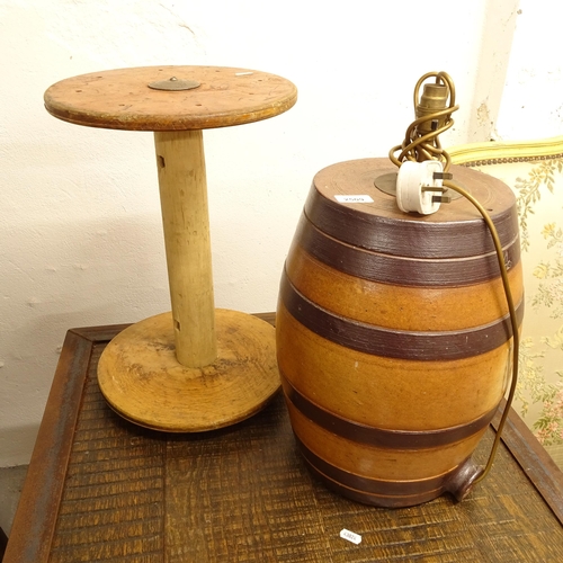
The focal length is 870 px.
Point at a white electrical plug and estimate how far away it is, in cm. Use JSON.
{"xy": [416, 185], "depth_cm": 78.2}
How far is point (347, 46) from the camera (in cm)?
130.6
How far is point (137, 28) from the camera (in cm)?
124.0
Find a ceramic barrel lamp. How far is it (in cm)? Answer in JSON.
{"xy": [399, 320], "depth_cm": 80.2}
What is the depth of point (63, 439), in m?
1.002
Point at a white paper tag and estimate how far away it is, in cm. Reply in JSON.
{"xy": [354, 199], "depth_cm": 83.6}
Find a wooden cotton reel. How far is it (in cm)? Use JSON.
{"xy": [194, 333], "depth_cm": 108.5}
